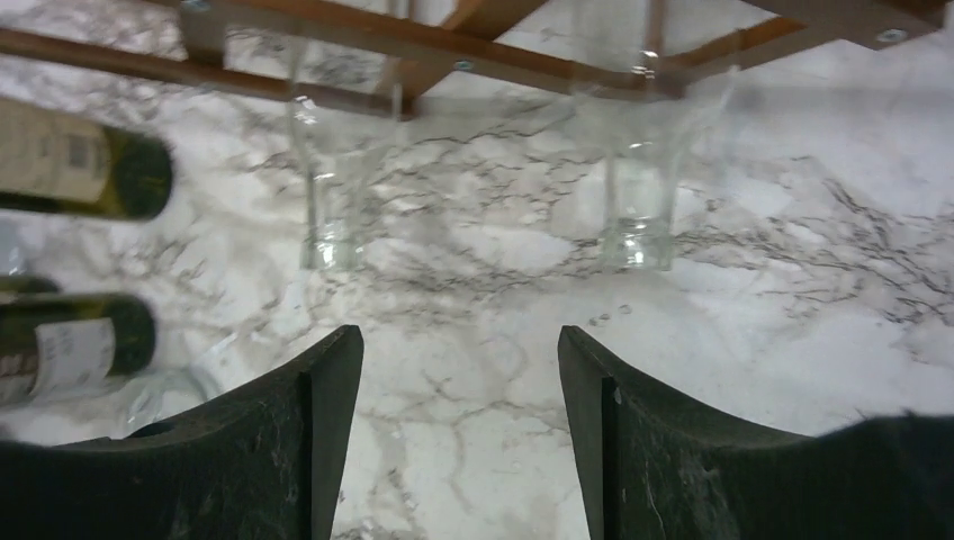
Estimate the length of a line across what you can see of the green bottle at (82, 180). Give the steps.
True size ≈ 6.7 cm
Edges: (79, 215), (88, 120)
Size in the image = √((88 − 79)² + (215 − 120)²) = 95 px
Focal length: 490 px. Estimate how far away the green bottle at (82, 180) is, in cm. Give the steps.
Depth = focal length × true size ÷ size in the image = 490 × 6.7 ÷ 95 = 34.6 cm
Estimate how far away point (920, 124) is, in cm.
22.4
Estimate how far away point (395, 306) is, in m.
0.320
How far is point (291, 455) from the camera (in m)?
0.092
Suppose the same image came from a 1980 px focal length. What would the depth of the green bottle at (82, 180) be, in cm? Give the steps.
Depth = focal length × true size ÷ size in the image = 1980 × 6.7 ÷ 95 = 139.6 cm
